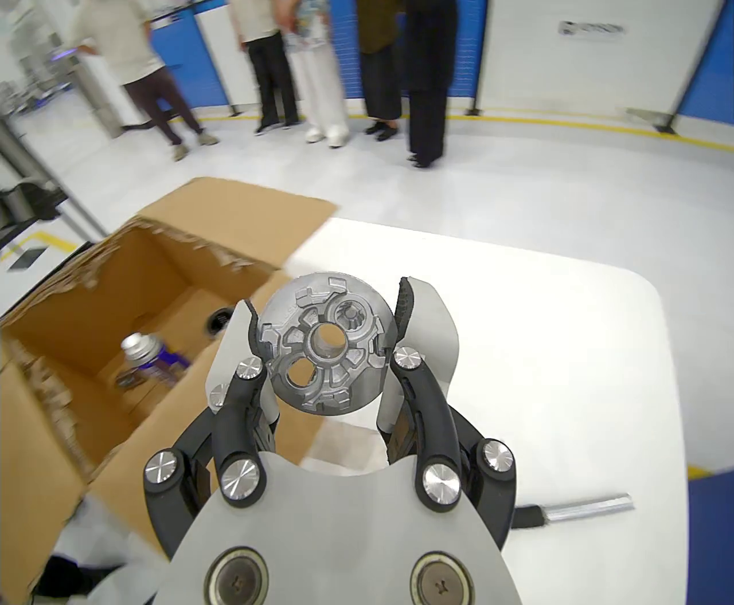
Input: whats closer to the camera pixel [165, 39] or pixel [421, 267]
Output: Pixel [421, 267].
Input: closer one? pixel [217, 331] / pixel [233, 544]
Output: Pixel [233, 544].
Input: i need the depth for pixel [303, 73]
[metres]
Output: 2.08 m.
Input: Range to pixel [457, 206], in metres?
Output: 1.61 m.
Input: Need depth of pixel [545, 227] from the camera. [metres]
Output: 1.40 m.
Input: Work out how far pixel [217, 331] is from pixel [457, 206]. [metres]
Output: 1.57 m.
